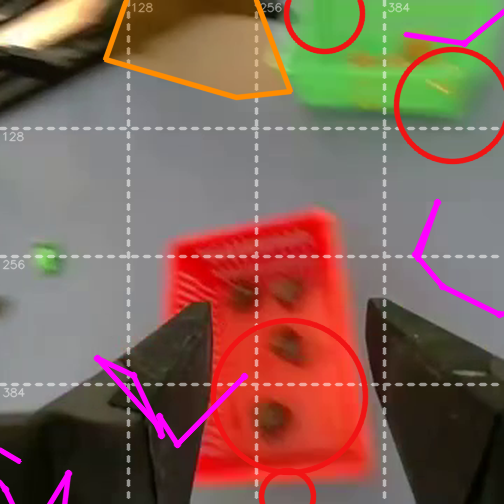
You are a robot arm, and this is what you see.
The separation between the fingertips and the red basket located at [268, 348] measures 0.214 m.
